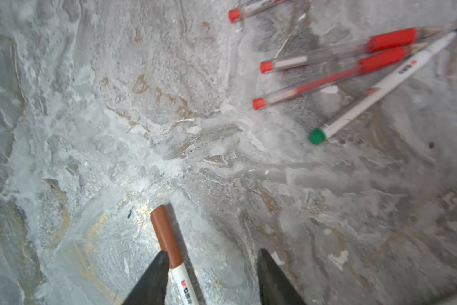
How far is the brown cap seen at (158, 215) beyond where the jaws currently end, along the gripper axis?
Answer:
4.4 centimeters
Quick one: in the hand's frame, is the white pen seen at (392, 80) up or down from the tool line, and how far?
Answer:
up 7.1 centimeters
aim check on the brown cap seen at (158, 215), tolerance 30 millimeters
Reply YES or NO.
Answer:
NO
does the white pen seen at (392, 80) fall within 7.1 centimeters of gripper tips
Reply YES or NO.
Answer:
NO
